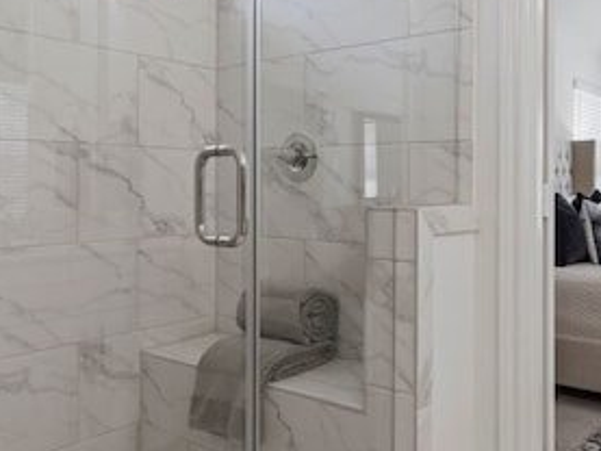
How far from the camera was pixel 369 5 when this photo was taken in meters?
1.81

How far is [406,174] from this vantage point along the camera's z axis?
6.01 ft

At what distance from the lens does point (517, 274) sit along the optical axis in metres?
1.76

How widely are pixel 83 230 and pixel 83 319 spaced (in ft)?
0.77

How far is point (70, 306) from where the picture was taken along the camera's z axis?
185 centimetres

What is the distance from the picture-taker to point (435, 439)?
1.69 metres

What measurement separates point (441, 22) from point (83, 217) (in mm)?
1091

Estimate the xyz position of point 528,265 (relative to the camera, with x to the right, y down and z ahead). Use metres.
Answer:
(0.59, 0.10, 1.75)

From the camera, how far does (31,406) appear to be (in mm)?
1818

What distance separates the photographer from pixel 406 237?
161 cm

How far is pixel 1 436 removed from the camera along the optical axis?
178 centimetres

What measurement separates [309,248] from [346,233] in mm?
101

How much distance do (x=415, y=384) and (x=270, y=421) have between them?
36 cm

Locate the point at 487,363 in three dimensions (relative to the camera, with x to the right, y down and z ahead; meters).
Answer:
(0.50, 0.37, 1.83)

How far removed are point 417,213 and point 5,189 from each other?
1.03 meters

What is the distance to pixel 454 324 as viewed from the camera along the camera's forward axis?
1.77 meters

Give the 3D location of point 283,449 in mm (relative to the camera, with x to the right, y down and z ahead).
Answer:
(-37, 531, 1666)

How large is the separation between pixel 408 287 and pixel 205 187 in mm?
561
